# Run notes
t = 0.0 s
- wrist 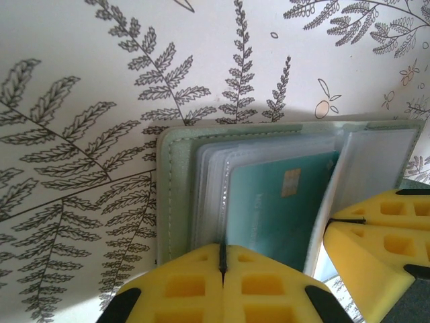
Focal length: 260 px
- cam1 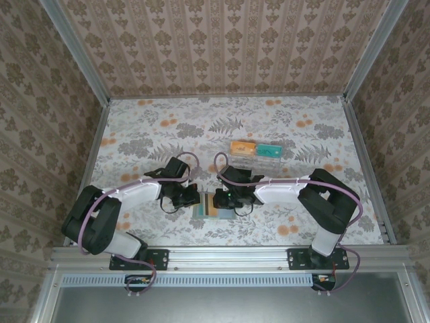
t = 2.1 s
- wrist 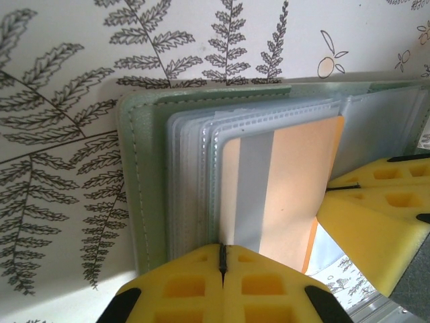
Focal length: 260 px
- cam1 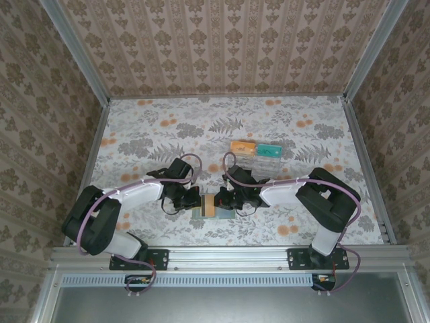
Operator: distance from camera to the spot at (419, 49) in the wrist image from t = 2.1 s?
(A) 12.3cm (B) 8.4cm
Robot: (A)
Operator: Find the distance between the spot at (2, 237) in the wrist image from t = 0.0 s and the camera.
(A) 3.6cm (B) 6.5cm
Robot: (B)
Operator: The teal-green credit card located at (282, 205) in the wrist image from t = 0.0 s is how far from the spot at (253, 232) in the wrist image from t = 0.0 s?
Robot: 1.6cm.
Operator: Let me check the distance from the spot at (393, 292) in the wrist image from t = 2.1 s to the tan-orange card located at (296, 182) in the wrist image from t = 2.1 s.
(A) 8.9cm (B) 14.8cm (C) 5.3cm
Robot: (C)
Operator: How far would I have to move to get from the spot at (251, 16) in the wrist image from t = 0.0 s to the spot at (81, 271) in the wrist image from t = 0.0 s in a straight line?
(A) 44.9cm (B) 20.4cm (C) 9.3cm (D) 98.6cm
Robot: (C)
